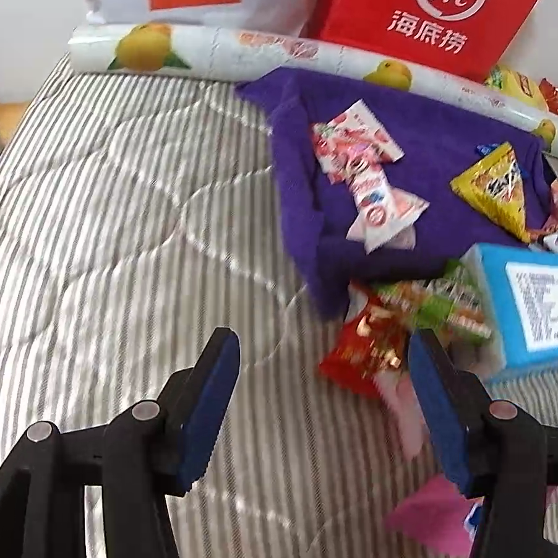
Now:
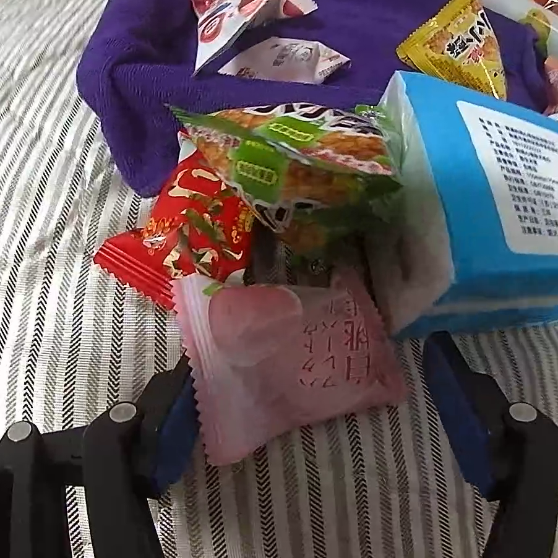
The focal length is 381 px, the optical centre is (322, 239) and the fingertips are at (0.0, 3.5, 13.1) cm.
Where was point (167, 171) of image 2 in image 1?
[343, 303]
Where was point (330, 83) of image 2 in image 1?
[418, 224]
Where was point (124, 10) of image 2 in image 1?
[293, 179]
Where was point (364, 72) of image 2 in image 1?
[435, 209]
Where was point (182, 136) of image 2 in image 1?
[357, 285]
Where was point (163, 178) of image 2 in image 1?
[341, 309]
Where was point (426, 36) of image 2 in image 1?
[473, 176]
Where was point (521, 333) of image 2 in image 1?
[528, 380]
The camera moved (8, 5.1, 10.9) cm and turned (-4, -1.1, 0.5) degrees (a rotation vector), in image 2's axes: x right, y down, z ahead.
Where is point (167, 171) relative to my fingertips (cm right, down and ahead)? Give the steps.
Match in image 1: (343, 303)
Lens distortion: noticeable, but triangulation still works here
Corrected for the turn = (343, 303) rotated by (4, 1.1, -0.5) degrees = (351, 276)
Parallax in x = 351 - 167 = 184 px
Pixels from centre = 351 - 322 = 29 px
Depth = (focal length × move right - pixels from centre × move ahead) / parallax = (381 × 8 - 29 × 10.9) / 184 = (3048 - 316.1) / 184 = 2731.9 / 184 = 14.8 cm
Right of the camera ≈ -6.5 cm
Down from the camera ≈ -2.9 cm
From the fingertips = (right, down, depth) - fingertips = (-6.5, -2.9, 14.8) - (0.0, 3.5, 13.1) = (-6.5, -6.4, 1.7) cm
Would closing now pinch that exact spot? no
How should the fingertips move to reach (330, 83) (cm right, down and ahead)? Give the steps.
Match in image 1: (418, 224)
Lens distortion: too large to triangulate
Estimated depth ≈ 20.1 cm
Right of the camera ≈ 0.4 cm
Down from the camera ≈ -8.8 cm
From the fingertips = (right, down, depth) - fingertips = (0.4, -8.8, 20.1) - (0.0, 3.5, 13.1) = (0.4, -12.3, 7.0) cm
Would closing now pinch that exact spot? no
